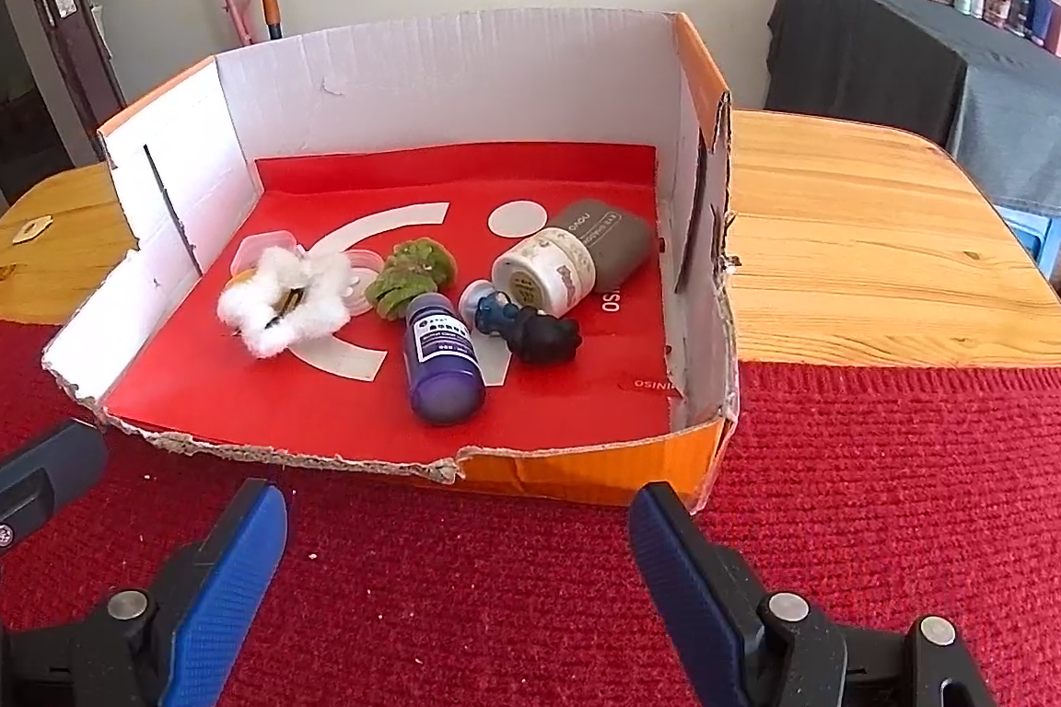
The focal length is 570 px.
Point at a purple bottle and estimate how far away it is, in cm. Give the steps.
Location: (445, 378)
Edge pixels: (405, 362), (474, 354)
Size in pixels = √((474 − 405)² + (362 − 354)²) = 69 px
True size ≈ 2.5 cm
Depth = focal length × true size ÷ size in pixels = 570 × 2.5 ÷ 69 = 20.7 cm
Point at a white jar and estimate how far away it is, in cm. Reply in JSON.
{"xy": [547, 274], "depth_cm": 22.3}
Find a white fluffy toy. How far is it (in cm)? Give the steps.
Location: (291, 299)
Edge pixels: (221, 319), (351, 271)
Size in pixels = √((351 − 221)² + (319 − 271)²) = 139 px
True size ≈ 6.5 cm
Depth = focal length × true size ÷ size in pixels = 570 × 6.5 ÷ 139 = 26.7 cm
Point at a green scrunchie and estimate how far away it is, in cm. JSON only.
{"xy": [419, 266], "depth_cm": 25.1}
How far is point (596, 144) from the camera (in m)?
0.298
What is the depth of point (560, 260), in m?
0.227
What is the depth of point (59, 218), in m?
0.460
